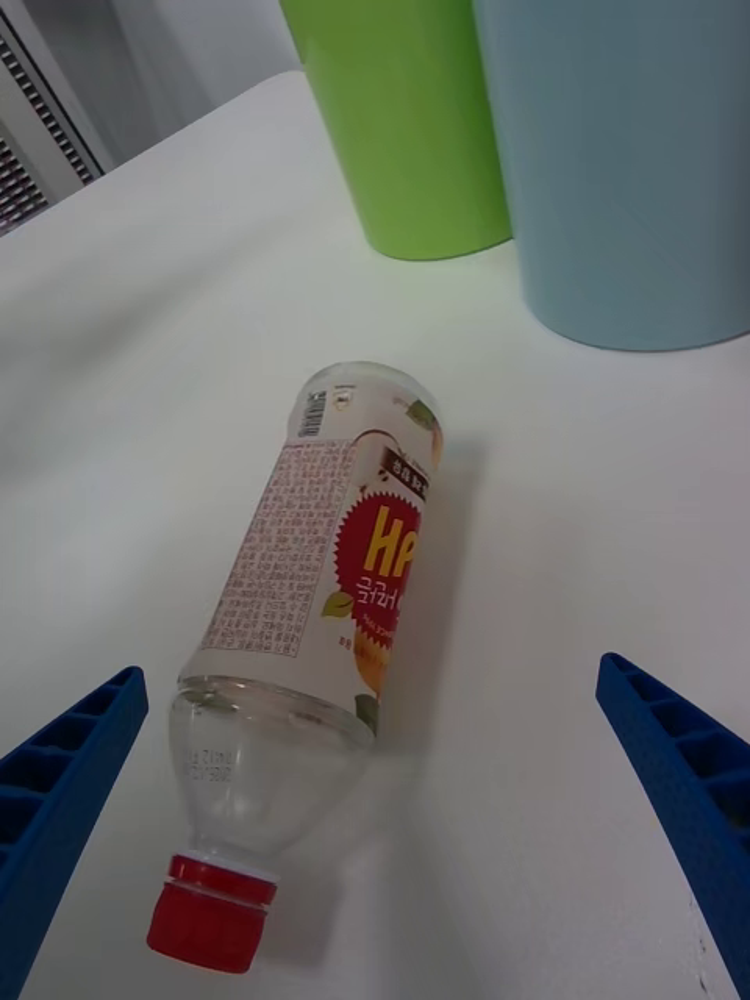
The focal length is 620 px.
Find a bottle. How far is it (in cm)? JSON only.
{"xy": [282, 699], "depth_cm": 18.0}
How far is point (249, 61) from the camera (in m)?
0.944
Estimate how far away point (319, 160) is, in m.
0.583
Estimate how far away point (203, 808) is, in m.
0.176
